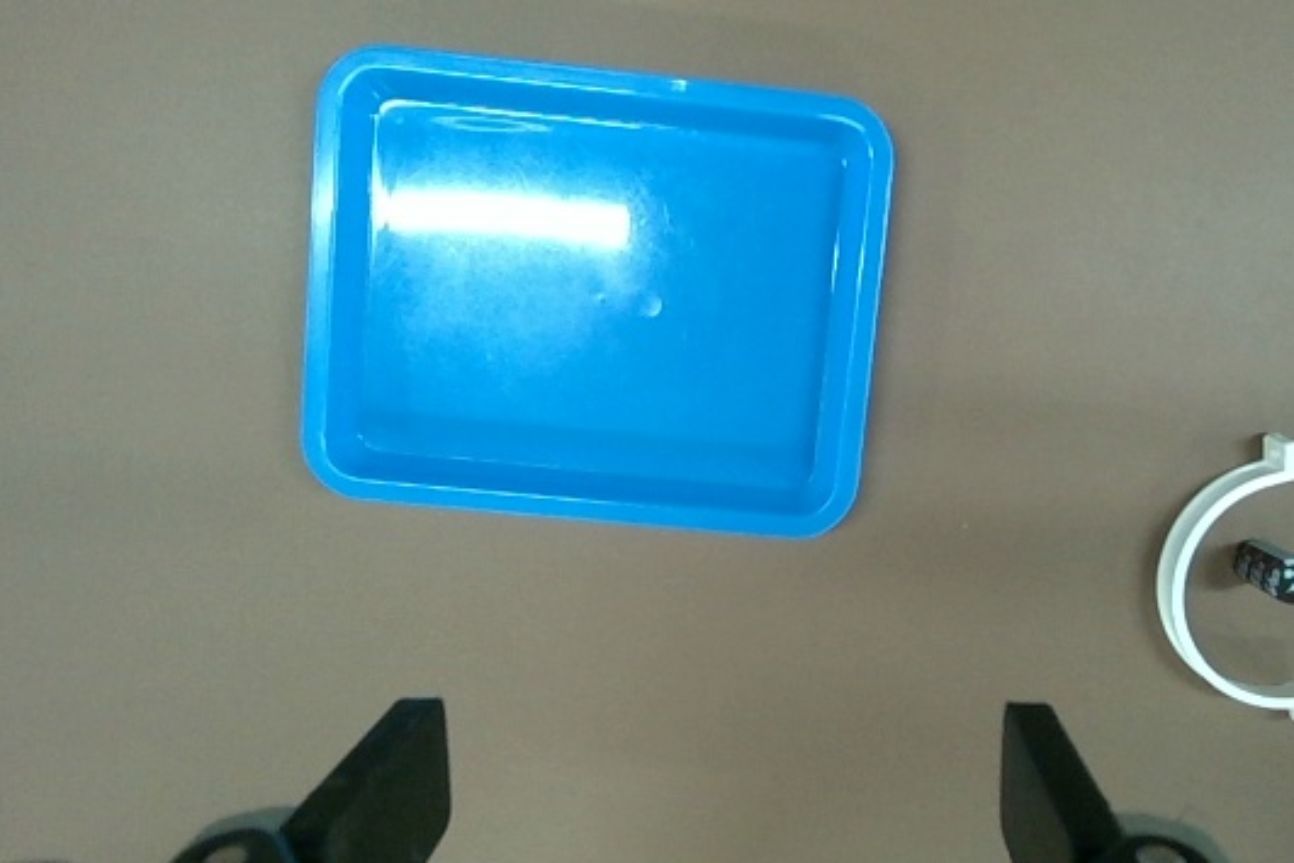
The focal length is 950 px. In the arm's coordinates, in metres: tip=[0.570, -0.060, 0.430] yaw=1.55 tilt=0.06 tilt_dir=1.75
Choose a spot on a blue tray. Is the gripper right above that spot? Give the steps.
Blue tray: at (594, 297)
Spot straight below the gripper: (727, 446)
Error right in the picture ≈ -0.080 m
Error up in the picture ≈ 0.094 m
Picture right, in the arm's axes = (cos(yaw), sin(yaw)) = (cos(1.55), sin(1.55)) = (0.021, 1.000)
Picture up, in the arm's axes = (-sin(yaw), cos(yaw)) = (-1.000, 0.021)
Move = error right · picture right + error up · picture up = -0.080 · (0.021, 1.000) + 0.094 · (-1.000, 0.021) = (-0.096, -0.078) m
Goal = tip + move = (0.570, -0.060) + (-0.096, -0.078) = (0.474, -0.138) m
Distance to move = √((-0.096)² + (-0.078)²) = 0.124 m
Lined up (within 0.02 m)? 0.124 ≥ 0.02, so no
